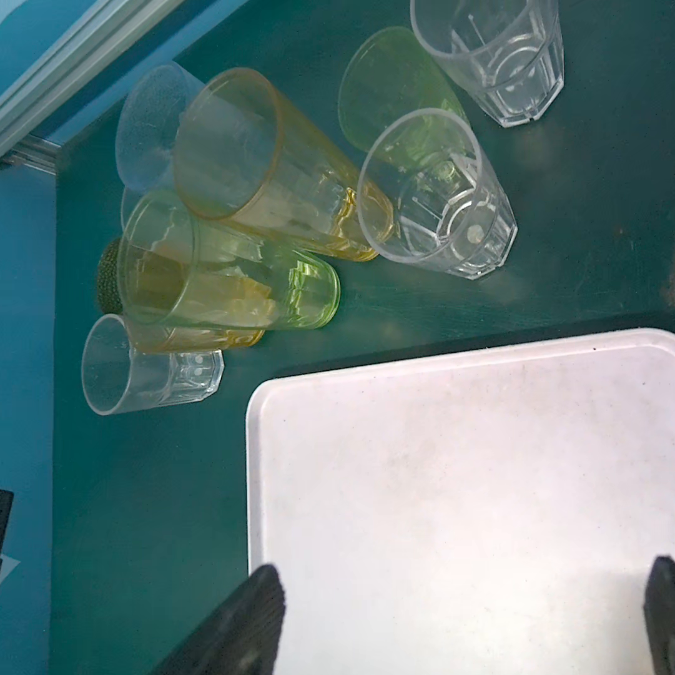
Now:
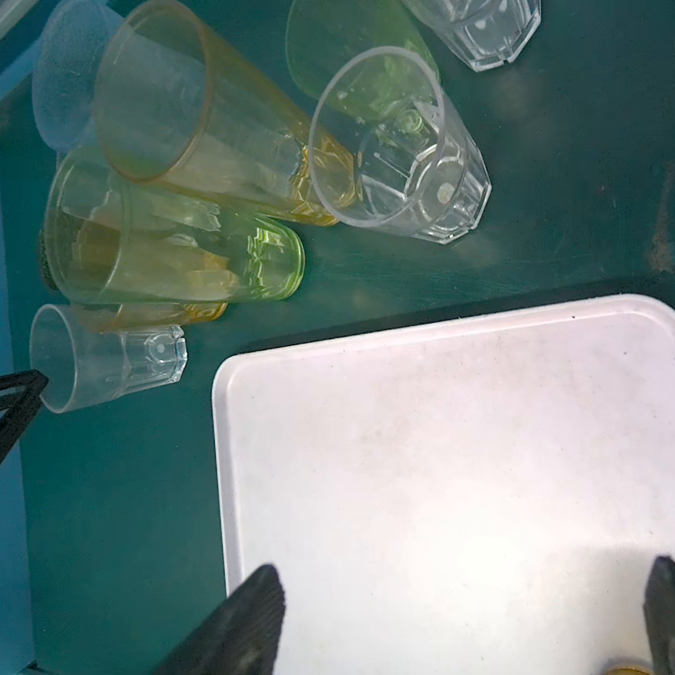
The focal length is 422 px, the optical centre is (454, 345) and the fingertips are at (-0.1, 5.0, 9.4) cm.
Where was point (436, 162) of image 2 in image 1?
[468, 206]
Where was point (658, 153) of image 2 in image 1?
[672, 202]
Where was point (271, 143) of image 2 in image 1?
[317, 185]
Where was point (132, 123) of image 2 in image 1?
[202, 169]
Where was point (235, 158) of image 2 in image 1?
[286, 199]
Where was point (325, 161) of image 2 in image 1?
[367, 204]
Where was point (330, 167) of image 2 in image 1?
[371, 209]
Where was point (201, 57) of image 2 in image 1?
[269, 116]
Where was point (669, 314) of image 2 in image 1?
out of view
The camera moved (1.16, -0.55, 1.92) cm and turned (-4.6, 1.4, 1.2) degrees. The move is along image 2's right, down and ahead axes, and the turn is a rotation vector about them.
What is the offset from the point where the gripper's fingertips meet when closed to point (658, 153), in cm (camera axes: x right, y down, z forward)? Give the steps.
Same point in image 1: (672, 202)
Lens distortion: small
With the camera's turn undone = (672, 202) rotated by (4.6, -1.4, -1.2) degrees = (662, 161)
Disparity in y = 161 - 153 = 8 px, too small to triangulate
Depth ~ 23.9 cm
Right of the camera ~ 11.6 cm
Down from the camera ~ -10.1 cm
From the fingertips = (right, down, depth) - fingertips = (11.6, -10.1, 23.9) - (-0.1, 5.0, 9.4) = (11.7, -15.1, 14.5) cm
Is that point where the fingertips would close? no
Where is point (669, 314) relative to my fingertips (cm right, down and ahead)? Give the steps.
Same point in image 1: out of view, so can't triangulate
Depth ~ 22.4 cm
Right of the camera = (x - centre x) * depth / focal length = (669 - 454) * 22.4 / 422 = 11.4 cm
Down from the camera = (y - centre y) * depth / focal length = (314 - 345) * 22.4 / 422 = -1.6 cm
From the fingertips = (right, down, depth) - fingertips = (11.4, -1.6, 22.4) - (-0.1, 5.0, 9.4) = (11.5, -6.6, 13.0) cm
Is that point where the fingertips would close? no
